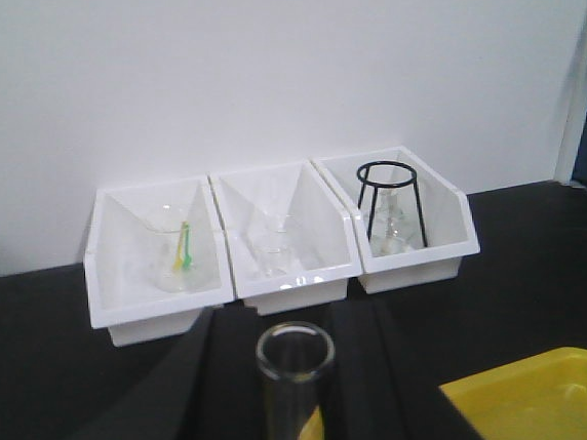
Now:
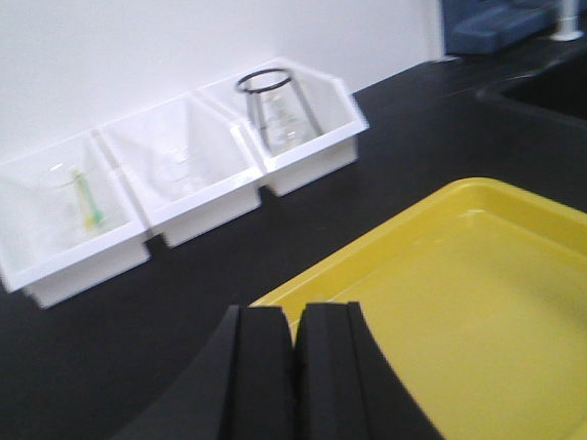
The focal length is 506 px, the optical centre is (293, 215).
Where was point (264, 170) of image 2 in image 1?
[362, 270]
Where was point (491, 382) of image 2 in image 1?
out of view
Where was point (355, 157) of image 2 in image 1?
[454, 273]
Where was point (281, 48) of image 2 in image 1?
[406, 138]
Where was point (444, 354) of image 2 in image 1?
out of view
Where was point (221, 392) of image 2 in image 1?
on the gripper
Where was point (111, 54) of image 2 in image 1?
[245, 111]
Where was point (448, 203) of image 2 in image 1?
[554, 373]
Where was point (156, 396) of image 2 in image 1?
out of view
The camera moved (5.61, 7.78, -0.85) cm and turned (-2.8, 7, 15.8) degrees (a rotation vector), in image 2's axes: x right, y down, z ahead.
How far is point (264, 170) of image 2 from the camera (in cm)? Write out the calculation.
In image 1: (362, 270)
Lens distortion: small
Without the rotation = (362, 270) rotated by (2.8, -7, -15.8) degrees = (309, 233)
Parallax in y = 233 - 170 = 63 px
Pixels from centre = 233 - 215 = 18 px
Depth = (focal length * move down - pixels from centre * move ahead) / parallax = (506 * 7.78 - 18 * (-0.85)) / 63 = (3936.68 - (-15.3)) / 63 = 3951.98 / 63 = 62.7 cm
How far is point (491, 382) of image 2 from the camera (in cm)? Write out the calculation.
In image 1: out of view, so can't triangulate
Depth by eye ~ 39.1 cm
